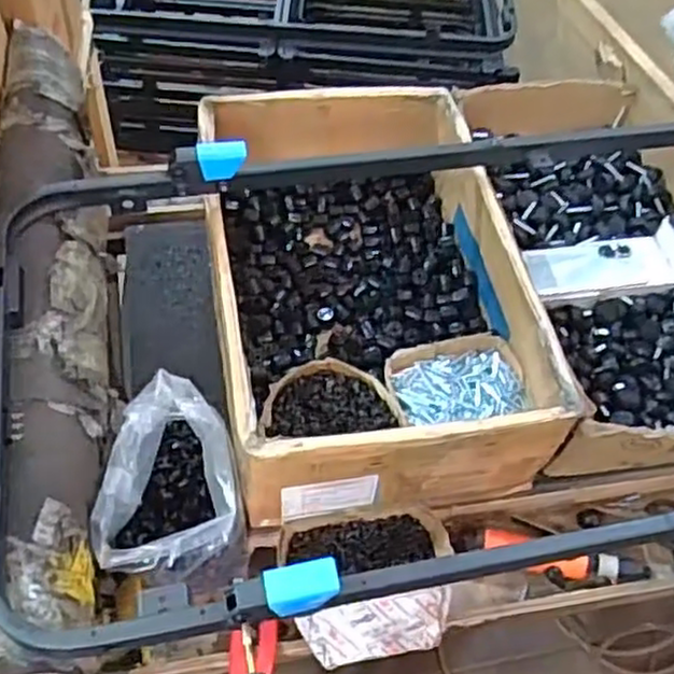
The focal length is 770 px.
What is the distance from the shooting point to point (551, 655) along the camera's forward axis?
1472 millimetres

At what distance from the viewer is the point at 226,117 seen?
0.993 meters

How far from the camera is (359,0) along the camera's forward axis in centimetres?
218.5

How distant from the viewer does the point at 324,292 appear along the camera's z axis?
1.036m

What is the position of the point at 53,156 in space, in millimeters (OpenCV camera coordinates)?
(-337, -214, 907)

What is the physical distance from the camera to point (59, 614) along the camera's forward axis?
62.3 cm

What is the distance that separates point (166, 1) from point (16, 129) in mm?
1439

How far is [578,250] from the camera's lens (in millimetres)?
1034

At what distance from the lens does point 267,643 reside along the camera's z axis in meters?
0.775

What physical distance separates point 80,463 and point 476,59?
1452mm

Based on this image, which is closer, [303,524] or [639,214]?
[303,524]

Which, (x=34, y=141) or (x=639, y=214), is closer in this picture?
(x=34, y=141)

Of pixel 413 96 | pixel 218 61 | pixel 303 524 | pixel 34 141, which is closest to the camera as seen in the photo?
pixel 303 524

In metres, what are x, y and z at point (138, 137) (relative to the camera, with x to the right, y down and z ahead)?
(-0.509, -0.512, 1.958)

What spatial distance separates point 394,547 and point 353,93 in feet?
1.965

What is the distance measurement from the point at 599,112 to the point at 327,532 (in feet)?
2.570

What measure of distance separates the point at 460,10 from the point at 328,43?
2.151ft

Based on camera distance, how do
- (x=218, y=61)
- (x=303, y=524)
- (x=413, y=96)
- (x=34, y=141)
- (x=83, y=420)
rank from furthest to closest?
(x=218, y=61) > (x=413, y=96) > (x=34, y=141) > (x=303, y=524) > (x=83, y=420)

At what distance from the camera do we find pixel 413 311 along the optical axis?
100.7 cm

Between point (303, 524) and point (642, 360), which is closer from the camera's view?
point (303, 524)

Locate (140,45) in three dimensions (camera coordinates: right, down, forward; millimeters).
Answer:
(-460, -682, 1788)

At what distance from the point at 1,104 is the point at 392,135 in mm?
513

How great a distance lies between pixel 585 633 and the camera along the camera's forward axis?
4.921 ft
